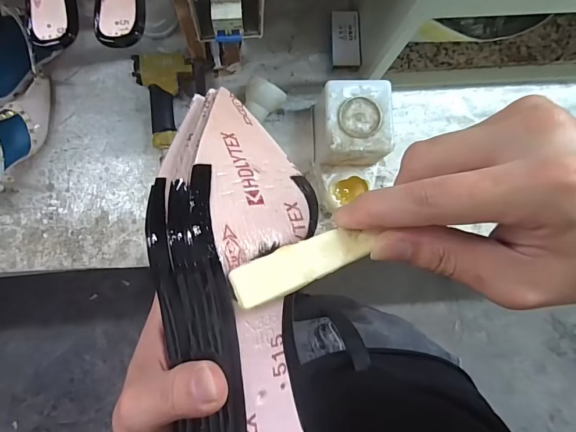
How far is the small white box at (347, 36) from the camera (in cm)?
69.1
